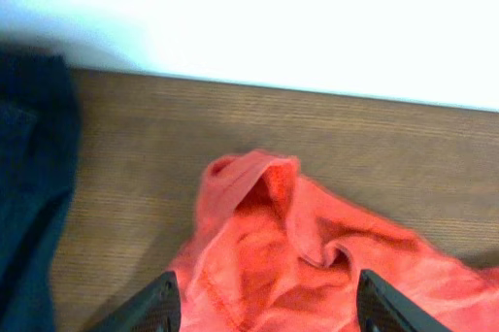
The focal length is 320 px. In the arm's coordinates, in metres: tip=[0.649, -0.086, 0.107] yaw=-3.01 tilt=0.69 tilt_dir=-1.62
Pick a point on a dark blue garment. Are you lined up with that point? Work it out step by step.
Dark blue garment: at (16, 88)
Going straight down, the gripper lands at: (245, 267)
Offset right in the image ≈ -0.126 m
Offset up in the image ≈ 0.091 m
Image right, in the arm's axes = (cos(yaw), sin(yaw)) = (cos(-3.01), sin(-3.01)) = (-0.991, -0.131)
Image up, in the arm's axes = (-sin(yaw), cos(yaw)) = (0.131, -0.991)
Move = offset right × image right + offset up × image up = -0.126 × (-0.991, -0.131) + 0.091 × (0.131, -0.991) = (0.137, -0.074) m
Target = tip + move = (0.649, -0.086) + (0.137, -0.074) = (0.786, -0.160) m
Length of the move = √(0.137² + (-0.074)²) = 0.156 m
Lined up (within 0.02 m)? 0.156 ≥ 0.02, so no
